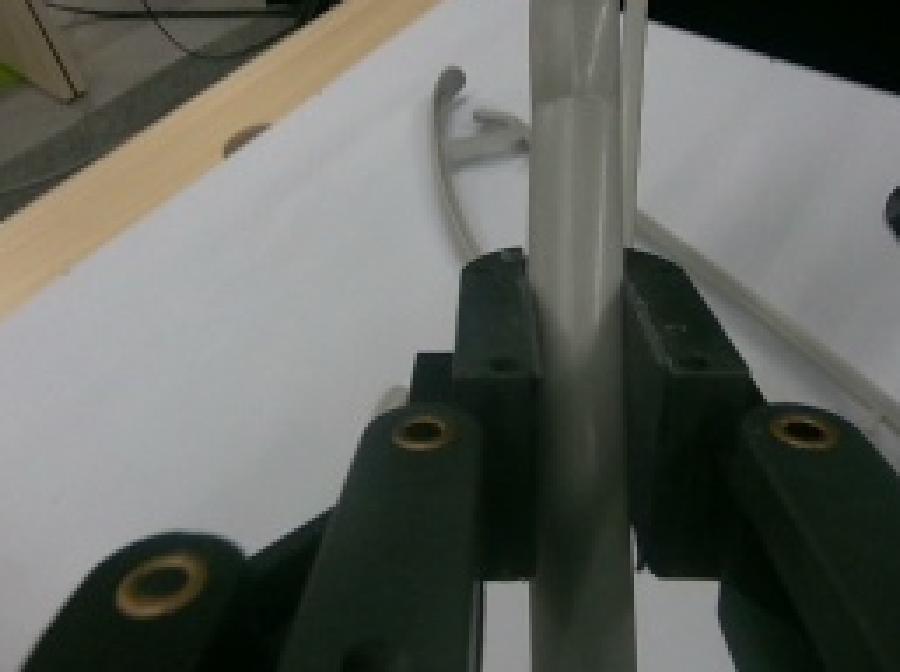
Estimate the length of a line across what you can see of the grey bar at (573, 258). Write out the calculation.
Physical span ~ 1.3 cm
Edges: (527, 259), (621, 258)
Apparent span = sqrt((621 - 527)**2 + (259 - 258)**2) = 94 px
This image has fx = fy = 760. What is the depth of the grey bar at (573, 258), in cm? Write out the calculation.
Depth = focal length * physical span / apparent span = 760 * 1.3 / 94 = 10.5 cm
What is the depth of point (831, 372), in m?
0.36
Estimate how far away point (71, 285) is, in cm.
41.1
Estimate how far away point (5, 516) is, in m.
0.32
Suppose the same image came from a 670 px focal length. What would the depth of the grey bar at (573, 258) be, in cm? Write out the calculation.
Depth = focal length * physical span / apparent span = 670 * 1.3 / 94 = 9.3 cm
